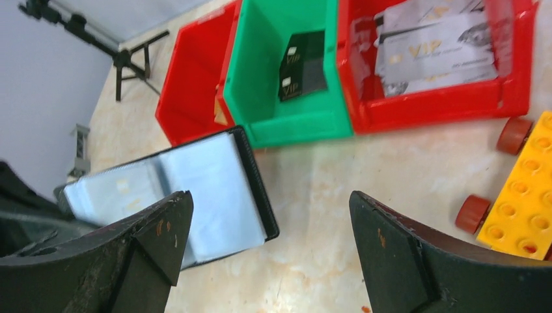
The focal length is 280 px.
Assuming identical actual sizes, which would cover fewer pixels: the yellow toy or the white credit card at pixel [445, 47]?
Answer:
the white credit card
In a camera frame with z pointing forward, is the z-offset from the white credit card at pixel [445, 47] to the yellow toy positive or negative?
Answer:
negative
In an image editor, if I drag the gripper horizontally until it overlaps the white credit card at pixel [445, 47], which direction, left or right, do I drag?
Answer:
right
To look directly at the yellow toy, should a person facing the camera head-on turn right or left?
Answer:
left
